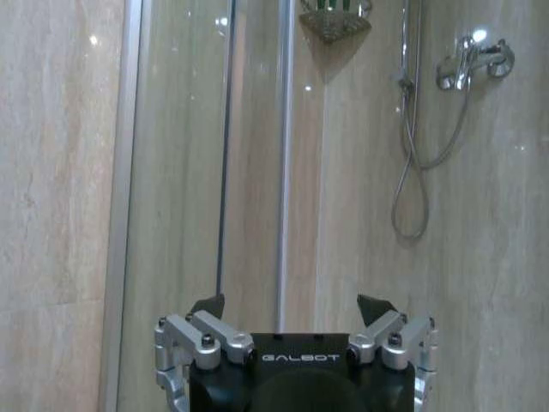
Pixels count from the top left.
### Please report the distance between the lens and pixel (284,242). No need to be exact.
About 112 centimetres.

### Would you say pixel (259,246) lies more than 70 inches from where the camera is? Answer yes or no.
No.

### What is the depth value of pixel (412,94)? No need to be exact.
About 103 centimetres.

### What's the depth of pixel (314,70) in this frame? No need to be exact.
About 126 centimetres.

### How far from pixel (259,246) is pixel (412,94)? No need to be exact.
About 71 centimetres.

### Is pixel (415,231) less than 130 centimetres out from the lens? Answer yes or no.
Yes.

